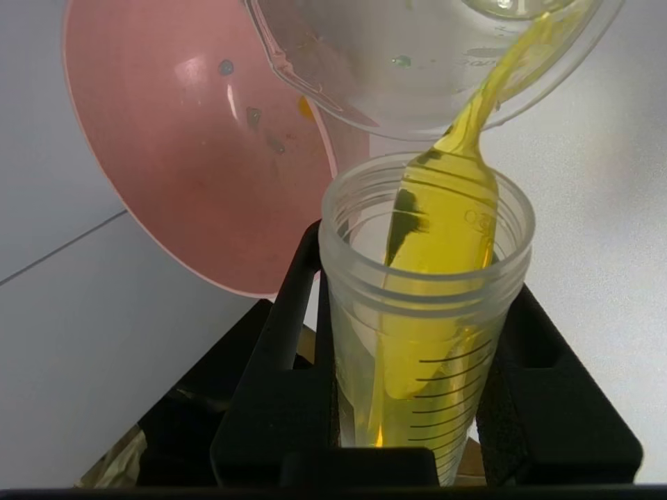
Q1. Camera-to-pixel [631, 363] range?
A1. 22.6 cm.

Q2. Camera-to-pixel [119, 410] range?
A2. 60.3 cm.

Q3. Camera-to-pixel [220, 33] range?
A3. 22.5 cm.

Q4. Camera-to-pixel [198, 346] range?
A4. 72.5 cm.

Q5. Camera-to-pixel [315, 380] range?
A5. 7.6 cm.

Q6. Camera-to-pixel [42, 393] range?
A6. 43.4 cm.

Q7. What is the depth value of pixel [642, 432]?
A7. 24.6 cm.

